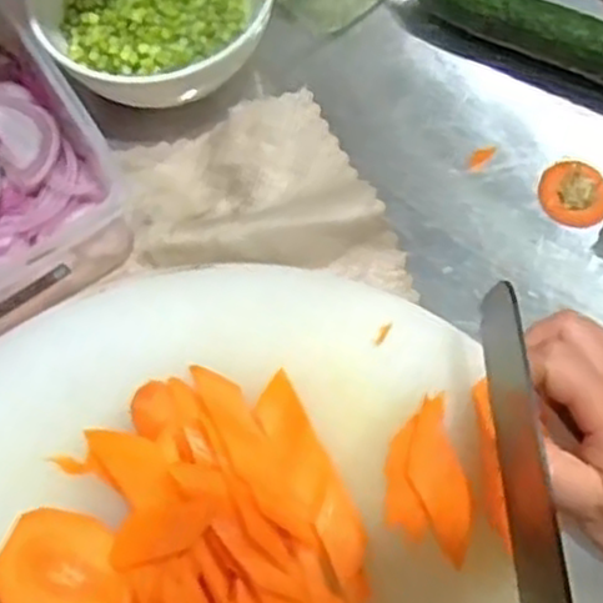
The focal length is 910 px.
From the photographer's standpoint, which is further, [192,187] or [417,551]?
[192,187]

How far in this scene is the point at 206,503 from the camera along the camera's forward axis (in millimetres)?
390

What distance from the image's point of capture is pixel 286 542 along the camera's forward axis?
403 mm

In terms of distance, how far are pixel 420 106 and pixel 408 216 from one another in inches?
3.03

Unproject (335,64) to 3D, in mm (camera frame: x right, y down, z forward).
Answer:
(21, -145, 547)

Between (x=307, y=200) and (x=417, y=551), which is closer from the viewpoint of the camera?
(x=417, y=551)

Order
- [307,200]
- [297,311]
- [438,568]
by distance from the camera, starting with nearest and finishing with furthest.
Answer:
[438,568]
[297,311]
[307,200]

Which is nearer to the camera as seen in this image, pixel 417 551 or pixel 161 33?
pixel 417 551

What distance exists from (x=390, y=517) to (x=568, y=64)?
0.292 m

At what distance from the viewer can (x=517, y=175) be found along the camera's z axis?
51.9 centimetres

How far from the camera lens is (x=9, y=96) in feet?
1.688

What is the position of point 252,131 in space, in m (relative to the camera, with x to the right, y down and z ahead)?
(-0.028, -0.097, 0.512)

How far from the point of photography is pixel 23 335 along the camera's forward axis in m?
0.457

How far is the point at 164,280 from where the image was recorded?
1.519ft

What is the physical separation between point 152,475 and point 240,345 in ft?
0.276

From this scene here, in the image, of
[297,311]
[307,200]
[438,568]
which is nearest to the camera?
[438,568]

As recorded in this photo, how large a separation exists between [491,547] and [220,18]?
0.333m

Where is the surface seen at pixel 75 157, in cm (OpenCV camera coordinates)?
(-12.7, -8.1, 50.7)

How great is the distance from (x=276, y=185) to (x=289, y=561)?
0.211 metres

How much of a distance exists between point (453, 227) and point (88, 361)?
0.212 metres

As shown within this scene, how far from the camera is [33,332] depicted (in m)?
0.458

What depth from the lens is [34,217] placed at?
0.499 m

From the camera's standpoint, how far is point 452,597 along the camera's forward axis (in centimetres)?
40.5
